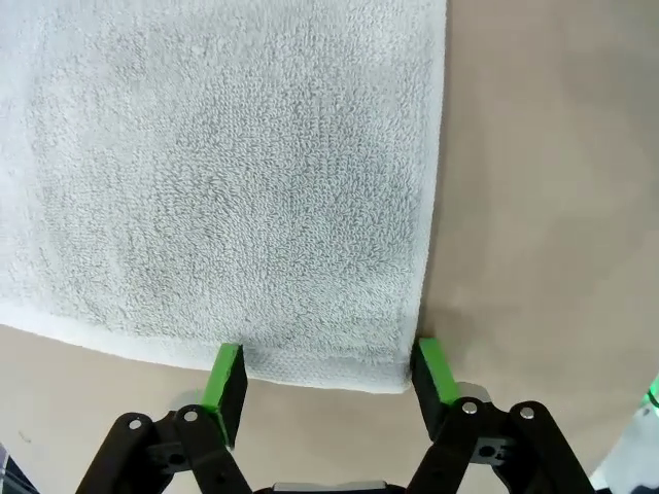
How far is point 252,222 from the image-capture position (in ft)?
0.441

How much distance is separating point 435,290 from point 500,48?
89 millimetres

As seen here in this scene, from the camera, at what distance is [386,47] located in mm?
105

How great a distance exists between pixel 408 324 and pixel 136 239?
0.382ft

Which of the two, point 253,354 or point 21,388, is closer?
point 253,354

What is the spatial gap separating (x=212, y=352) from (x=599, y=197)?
6.86 inches

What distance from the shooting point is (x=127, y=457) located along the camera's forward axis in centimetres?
7.7

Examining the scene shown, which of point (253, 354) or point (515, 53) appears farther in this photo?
point (253, 354)

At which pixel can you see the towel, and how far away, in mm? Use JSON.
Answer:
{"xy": [228, 175], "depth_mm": 128}

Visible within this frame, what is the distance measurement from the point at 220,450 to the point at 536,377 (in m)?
0.138

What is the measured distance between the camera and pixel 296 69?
0.111m

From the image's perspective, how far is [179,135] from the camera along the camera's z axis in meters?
0.124

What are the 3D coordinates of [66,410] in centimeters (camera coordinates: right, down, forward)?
(-19.0, 11.5, 20.9)

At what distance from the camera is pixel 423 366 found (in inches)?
4.97

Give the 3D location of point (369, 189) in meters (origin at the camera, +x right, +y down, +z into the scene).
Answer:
(0.014, -0.021, 0.125)

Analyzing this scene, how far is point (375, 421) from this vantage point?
16.6 centimetres

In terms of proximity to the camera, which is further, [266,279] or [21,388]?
[21,388]

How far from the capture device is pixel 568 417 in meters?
0.154
